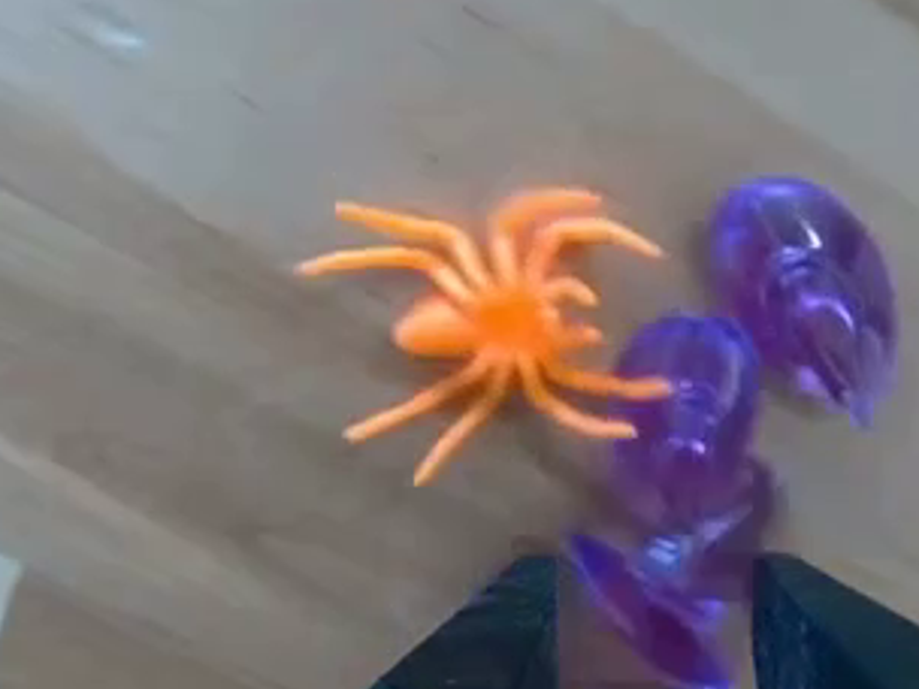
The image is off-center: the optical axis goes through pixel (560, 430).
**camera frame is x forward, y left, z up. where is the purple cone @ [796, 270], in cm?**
(9.1, -2.0, 1.5)

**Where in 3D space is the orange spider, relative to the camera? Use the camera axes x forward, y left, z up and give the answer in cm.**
(9.4, 0.9, 1.0)

